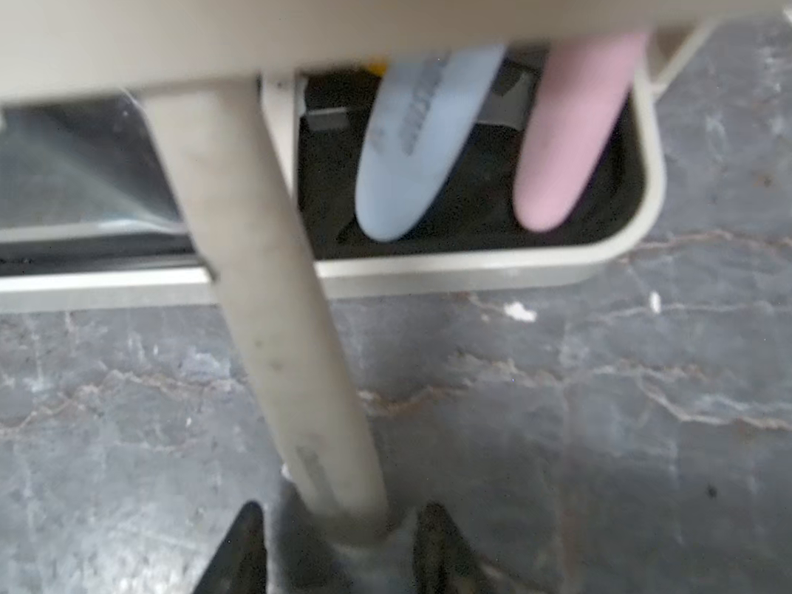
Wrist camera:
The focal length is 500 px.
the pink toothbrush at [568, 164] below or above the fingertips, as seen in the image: above
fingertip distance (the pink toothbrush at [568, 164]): 2.9 inches
